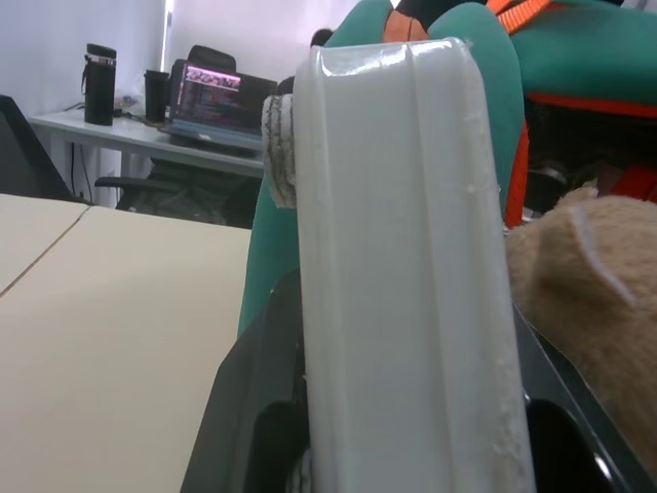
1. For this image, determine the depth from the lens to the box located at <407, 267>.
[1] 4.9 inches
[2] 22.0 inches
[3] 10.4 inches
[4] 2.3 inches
4
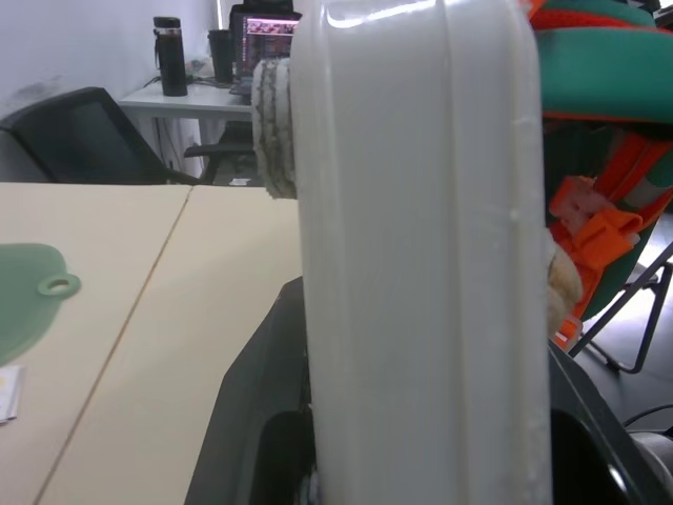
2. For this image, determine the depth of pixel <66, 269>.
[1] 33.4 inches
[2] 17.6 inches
2
